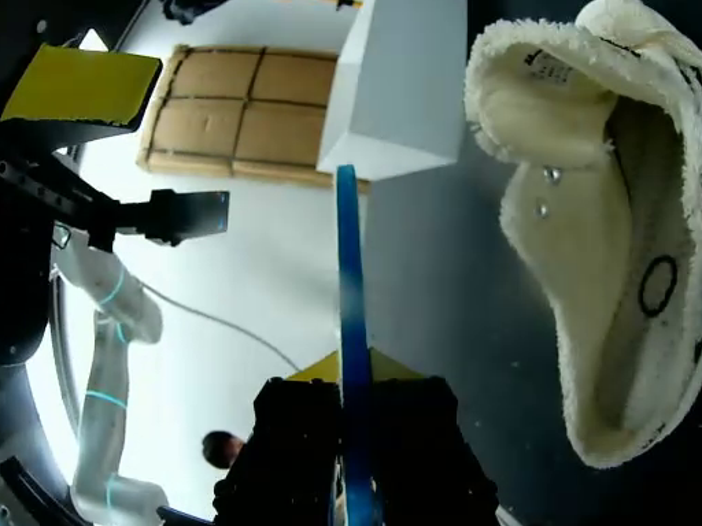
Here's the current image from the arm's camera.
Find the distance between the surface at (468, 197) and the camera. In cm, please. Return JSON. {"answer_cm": 30}
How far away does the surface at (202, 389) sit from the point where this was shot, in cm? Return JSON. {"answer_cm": 143}
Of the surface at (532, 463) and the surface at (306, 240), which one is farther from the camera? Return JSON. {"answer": "surface at (306, 240)"}
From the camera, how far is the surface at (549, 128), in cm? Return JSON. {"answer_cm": 9}
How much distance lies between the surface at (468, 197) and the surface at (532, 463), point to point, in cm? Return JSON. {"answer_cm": 28}
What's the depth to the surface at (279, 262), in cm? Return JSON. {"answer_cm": 150}
